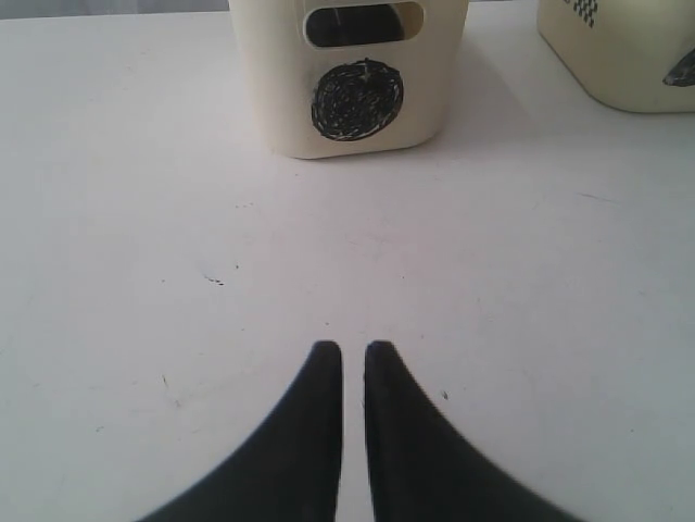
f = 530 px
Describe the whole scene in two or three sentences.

A pale tabletop with scattered dark scuffs and specks fills most of the view. Two cream-colored bins with black markings stand toward the far side, one near the top middle and one cut off at the top right. Two dark gripper fingers reach in from the bottom.

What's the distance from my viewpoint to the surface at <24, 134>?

About 445 millimeters.

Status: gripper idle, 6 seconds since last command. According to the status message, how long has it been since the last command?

6 seconds

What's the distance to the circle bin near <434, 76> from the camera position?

About 377 millimeters.

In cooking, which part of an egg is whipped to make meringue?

The egg white

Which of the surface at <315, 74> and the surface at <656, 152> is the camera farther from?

The surface at <656, 152>.

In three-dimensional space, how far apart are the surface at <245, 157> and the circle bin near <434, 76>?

About 156 millimeters.

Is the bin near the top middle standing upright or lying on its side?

It is standing upright.

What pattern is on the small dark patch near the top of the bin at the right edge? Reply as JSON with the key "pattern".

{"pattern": "checkered"}

